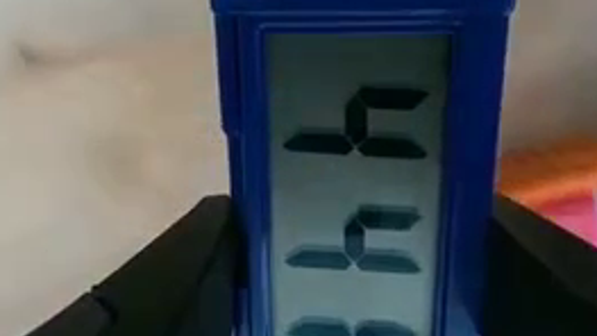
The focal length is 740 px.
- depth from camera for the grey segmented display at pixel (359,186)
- ~9.7 cm
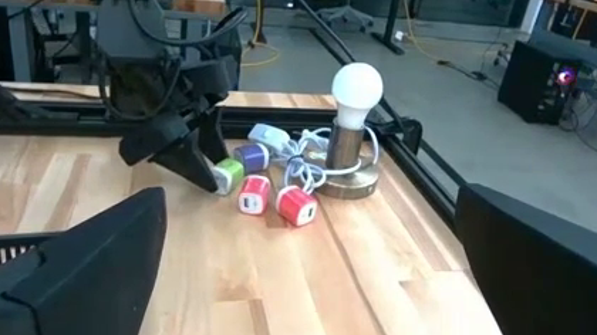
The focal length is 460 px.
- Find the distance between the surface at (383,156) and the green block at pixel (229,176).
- ~25.1 cm
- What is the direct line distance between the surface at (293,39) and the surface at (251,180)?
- ~416.8 cm
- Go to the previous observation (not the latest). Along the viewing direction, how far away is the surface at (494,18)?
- ~8.6 cm
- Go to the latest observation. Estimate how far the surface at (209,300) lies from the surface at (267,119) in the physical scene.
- ~37.2 cm
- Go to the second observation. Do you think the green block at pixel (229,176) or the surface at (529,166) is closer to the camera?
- the green block at pixel (229,176)
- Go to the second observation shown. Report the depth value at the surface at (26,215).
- ~45.3 cm
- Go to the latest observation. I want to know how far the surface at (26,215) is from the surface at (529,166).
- ~283.6 cm
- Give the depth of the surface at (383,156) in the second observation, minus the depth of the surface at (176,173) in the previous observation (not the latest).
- 44.0 cm
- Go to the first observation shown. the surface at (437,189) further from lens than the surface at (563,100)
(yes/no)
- no
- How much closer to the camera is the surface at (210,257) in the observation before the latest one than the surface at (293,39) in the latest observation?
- 439.5 cm
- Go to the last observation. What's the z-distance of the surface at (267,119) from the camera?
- ~71.7 cm
